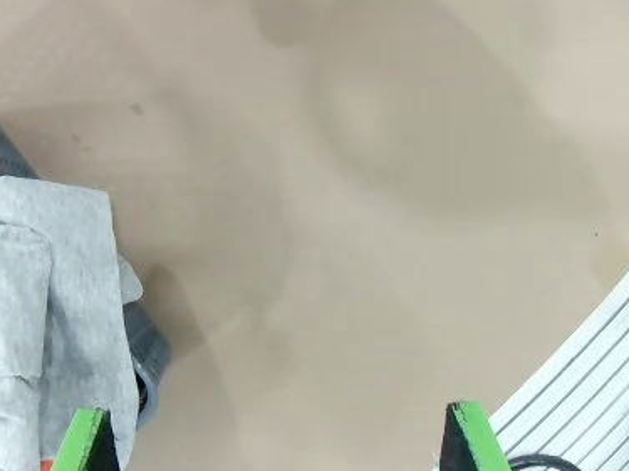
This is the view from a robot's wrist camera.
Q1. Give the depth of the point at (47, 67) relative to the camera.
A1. 18.9 in

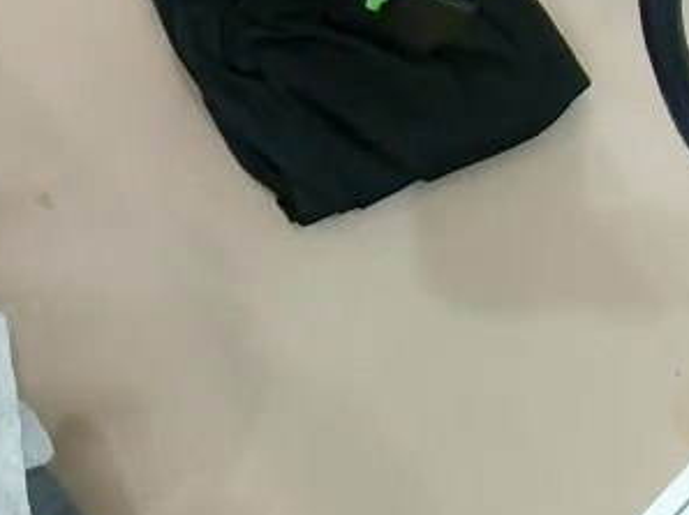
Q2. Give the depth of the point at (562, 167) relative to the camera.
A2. 20.9 in

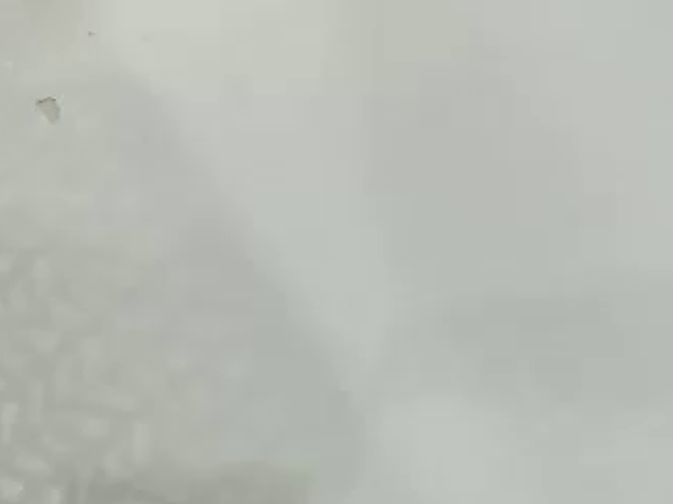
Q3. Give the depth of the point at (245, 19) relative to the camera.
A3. 11.2 in

